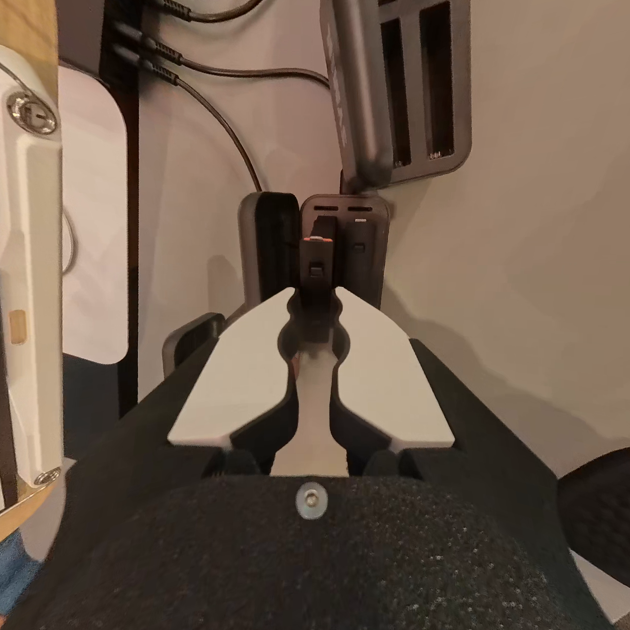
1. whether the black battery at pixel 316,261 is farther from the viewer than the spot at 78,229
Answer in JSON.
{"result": false}
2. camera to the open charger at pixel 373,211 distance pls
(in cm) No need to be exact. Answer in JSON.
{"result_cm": 14}
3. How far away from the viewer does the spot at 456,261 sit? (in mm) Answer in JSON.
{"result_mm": 191}
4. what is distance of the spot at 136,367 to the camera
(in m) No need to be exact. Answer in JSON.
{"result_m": 0.27}
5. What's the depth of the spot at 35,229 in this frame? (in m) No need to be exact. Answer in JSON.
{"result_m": 0.10}
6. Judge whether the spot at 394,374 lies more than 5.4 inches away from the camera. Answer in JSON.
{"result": false}
